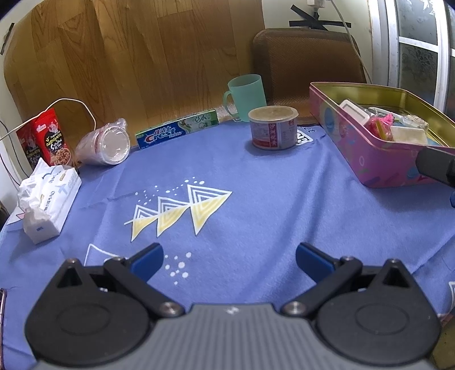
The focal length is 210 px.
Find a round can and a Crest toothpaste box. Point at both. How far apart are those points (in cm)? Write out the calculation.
Round can: at (273, 126), depth ≈ 32.3 cm
Crest toothpaste box: at (196, 122), depth ≈ 48.6 cm
Gap in the image plane ≈ 16.5 cm
Depth gap = 48.6 - 32.3 = 16.3 cm
Straight-line distance = sqrt(gap in the image plane^2 + depth gap^2) = sqrt(16.5^2 + 16.3^2) = 23.2 cm
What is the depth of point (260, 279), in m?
0.177
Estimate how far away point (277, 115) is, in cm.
33.1
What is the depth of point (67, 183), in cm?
31.5
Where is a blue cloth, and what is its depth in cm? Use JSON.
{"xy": [302, 193], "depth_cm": 24.8}
